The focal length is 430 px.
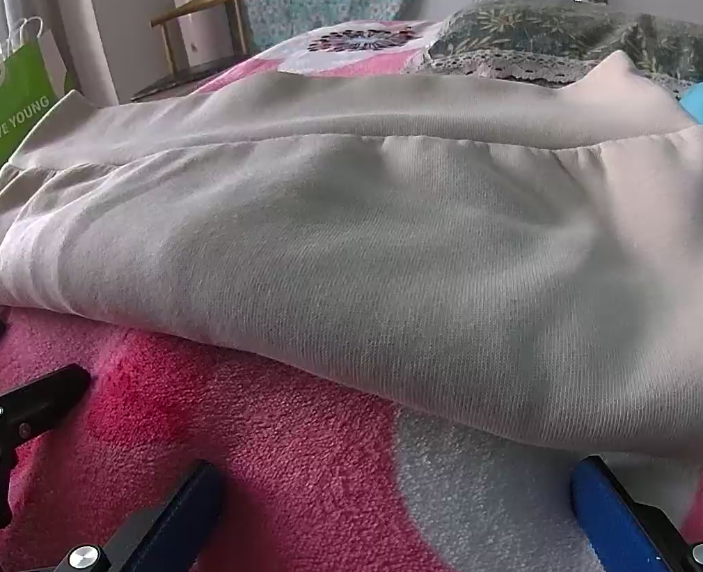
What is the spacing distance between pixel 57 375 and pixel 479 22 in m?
0.456

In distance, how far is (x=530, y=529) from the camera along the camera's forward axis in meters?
0.089

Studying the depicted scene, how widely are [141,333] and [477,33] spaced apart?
392 mm

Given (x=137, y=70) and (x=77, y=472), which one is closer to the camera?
(x=77, y=472)

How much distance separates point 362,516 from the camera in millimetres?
96

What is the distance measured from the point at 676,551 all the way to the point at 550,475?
4.8 centimetres

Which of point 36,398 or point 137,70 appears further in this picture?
point 137,70

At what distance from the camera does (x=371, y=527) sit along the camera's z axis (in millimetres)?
94

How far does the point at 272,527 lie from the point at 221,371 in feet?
0.175

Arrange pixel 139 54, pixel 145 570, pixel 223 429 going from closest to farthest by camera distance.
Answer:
pixel 145 570 < pixel 223 429 < pixel 139 54

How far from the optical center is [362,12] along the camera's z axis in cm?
165.1

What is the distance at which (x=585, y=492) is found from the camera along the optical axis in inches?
3.41

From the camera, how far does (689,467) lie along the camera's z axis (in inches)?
3.47

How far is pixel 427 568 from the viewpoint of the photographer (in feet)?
0.279

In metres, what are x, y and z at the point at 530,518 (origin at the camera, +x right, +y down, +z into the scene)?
(0.045, 0.059, 0.091)

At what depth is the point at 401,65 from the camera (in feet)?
1.170

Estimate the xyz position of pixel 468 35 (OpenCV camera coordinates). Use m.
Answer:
(0.103, -0.247, 0.356)

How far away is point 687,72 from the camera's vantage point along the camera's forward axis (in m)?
0.304

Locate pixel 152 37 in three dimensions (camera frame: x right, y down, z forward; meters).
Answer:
(-0.977, -1.217, 1.664)

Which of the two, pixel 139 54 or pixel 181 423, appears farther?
pixel 139 54

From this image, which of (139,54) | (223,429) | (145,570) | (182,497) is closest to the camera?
(145,570)

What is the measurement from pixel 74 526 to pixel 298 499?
0.074 meters

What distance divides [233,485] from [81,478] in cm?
5.5
